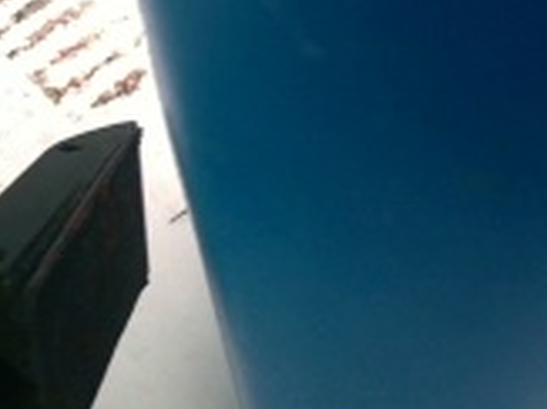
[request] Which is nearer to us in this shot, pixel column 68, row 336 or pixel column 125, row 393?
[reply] pixel column 68, row 336
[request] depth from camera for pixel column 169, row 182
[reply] 6.8 inches
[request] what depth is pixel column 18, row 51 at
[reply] 7.9 inches
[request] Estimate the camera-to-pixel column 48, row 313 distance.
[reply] 2.9 inches
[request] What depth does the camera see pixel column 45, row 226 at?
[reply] 3.0 inches
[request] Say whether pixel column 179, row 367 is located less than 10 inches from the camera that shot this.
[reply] yes
